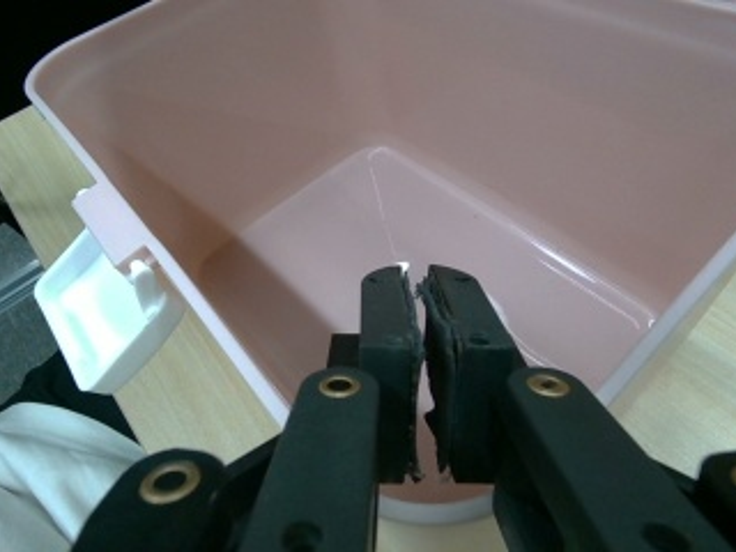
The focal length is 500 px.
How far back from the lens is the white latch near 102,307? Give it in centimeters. 13.5 centimeters
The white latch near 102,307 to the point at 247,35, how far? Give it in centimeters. 15.1 centimeters
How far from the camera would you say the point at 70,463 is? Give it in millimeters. 245 millimeters
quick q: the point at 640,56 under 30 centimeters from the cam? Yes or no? Yes
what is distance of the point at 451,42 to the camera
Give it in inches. 8.6 inches
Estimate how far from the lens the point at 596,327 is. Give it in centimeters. 22.1 centimeters
